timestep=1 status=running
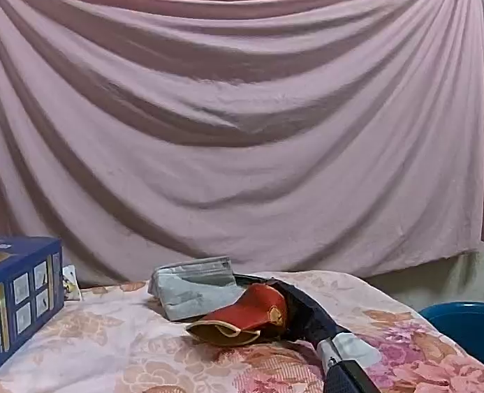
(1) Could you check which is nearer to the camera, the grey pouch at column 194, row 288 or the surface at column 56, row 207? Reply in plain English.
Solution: the grey pouch at column 194, row 288
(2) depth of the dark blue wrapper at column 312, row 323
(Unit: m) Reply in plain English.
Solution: 0.32 m.
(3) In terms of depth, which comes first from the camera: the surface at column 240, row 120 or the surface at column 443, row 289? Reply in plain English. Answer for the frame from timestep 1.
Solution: I'd say the surface at column 240, row 120.
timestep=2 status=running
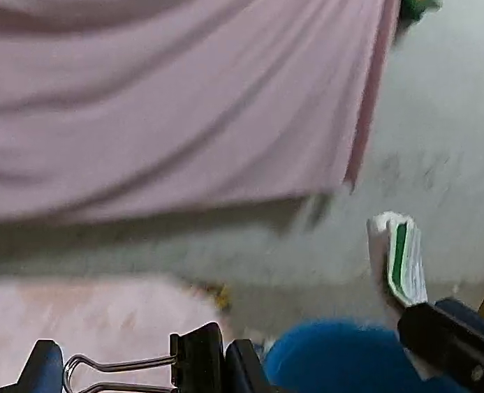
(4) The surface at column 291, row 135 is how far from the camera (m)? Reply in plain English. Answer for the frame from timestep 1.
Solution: About 1.32 m from the camera.
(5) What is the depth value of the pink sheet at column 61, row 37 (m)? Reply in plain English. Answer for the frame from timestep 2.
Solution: Close to 0.86 m.
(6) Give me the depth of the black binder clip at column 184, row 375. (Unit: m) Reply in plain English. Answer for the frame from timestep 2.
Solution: Estimated at 0.11 m.
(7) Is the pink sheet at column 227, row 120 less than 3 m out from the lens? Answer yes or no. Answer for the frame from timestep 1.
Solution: Yes.
